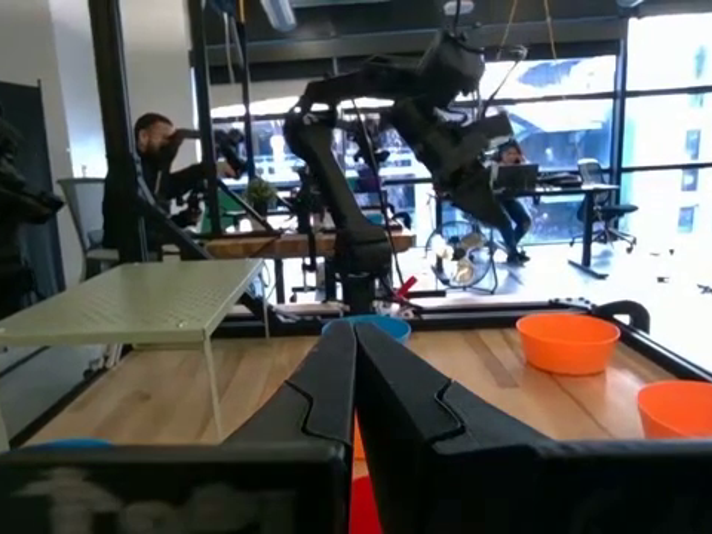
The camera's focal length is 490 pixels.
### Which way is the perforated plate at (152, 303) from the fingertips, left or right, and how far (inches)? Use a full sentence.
Relative to the jaws, the side-to-side position of the perforated plate at (152, 303) is 7.2 in left.

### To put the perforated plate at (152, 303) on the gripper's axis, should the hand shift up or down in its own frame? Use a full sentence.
For pointing at the perforated plate at (152, 303), the required vertical shift in the gripper frame is down.

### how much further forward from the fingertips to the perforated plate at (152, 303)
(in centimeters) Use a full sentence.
In the pointing direction, the distance still to close between the jaws and the perforated plate at (152, 303) is 36.0 cm.

